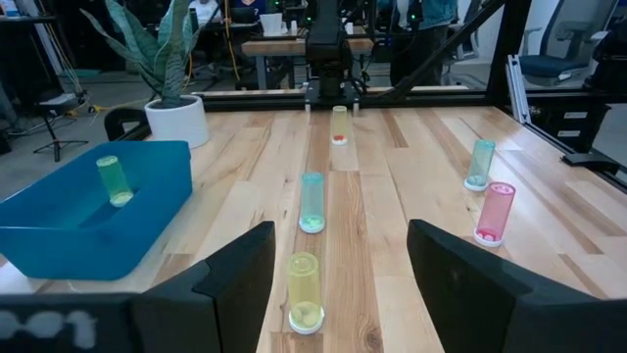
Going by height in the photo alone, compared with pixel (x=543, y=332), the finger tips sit higher.
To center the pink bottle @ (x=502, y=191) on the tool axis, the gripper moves 164 mm to the right and 56 mm down.
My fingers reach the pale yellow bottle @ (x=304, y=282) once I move 19 mm to the left, 87 mm down and 87 mm forward.
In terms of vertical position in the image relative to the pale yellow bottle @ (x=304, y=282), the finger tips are further up.
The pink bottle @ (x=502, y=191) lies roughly 249 mm from the fingertips.
